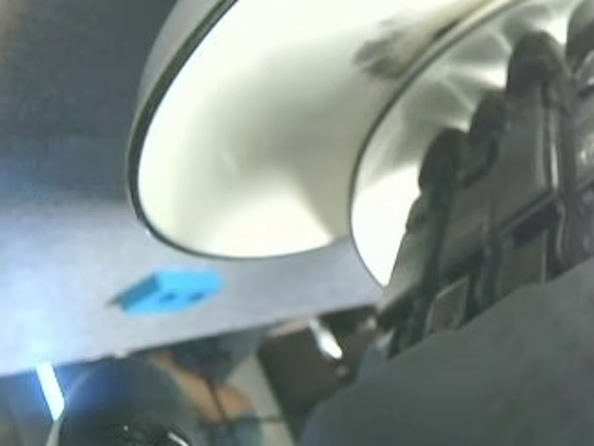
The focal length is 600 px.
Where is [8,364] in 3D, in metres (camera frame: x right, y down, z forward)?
(-0.126, 0.064, 0.304)

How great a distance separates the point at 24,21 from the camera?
0.122 m

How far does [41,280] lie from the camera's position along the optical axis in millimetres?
234

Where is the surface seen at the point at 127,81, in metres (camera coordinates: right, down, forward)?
(-0.037, -0.032, 0.149)

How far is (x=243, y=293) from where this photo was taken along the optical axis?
370mm

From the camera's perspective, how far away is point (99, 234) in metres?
0.219

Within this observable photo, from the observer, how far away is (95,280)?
255 mm

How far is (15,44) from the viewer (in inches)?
5.01

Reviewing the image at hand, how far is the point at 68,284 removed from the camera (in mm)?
248

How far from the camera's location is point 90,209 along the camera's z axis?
20.0 centimetres

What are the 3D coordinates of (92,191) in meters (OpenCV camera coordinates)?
(-0.057, -0.009, 0.189)

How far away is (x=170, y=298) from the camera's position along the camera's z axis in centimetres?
29.1
